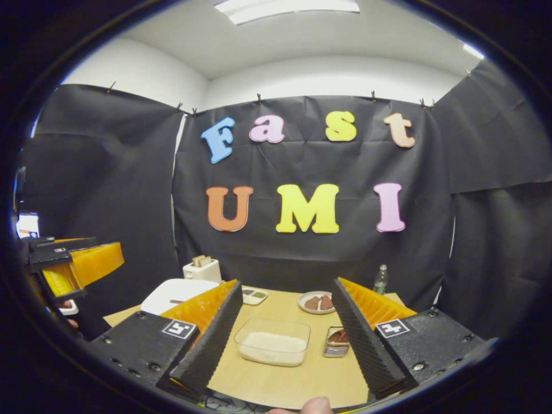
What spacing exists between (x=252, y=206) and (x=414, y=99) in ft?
5.72

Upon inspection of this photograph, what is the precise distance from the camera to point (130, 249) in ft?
3.05

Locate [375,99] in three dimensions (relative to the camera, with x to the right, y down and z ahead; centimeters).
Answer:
(77.5, -98.0, 108.0)

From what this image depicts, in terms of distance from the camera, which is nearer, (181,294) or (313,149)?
(181,294)

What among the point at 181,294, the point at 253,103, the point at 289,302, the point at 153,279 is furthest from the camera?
the point at 253,103

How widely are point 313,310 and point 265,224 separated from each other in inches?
23.67

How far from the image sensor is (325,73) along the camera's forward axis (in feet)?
4.50

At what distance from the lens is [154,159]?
3.433ft

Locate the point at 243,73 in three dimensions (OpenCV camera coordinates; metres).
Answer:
(-0.408, -1.775, 1.616)

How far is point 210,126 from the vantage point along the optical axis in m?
1.25

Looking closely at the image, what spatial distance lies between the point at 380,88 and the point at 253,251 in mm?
1839

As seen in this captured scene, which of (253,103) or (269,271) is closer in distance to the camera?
(269,271)

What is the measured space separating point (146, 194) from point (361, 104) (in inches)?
66.43

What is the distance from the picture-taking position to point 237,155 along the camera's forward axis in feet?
3.88

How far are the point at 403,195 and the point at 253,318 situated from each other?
41.60 inches

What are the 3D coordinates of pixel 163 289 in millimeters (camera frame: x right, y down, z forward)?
(-398, 319, 496)

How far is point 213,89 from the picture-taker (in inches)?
65.24

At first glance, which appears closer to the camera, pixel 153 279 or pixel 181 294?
pixel 181 294

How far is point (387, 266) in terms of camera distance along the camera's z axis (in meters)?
0.84

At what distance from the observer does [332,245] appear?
952mm

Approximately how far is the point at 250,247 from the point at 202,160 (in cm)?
76.6

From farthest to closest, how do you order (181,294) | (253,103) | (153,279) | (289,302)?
(253,103)
(153,279)
(289,302)
(181,294)

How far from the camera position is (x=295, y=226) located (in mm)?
1033
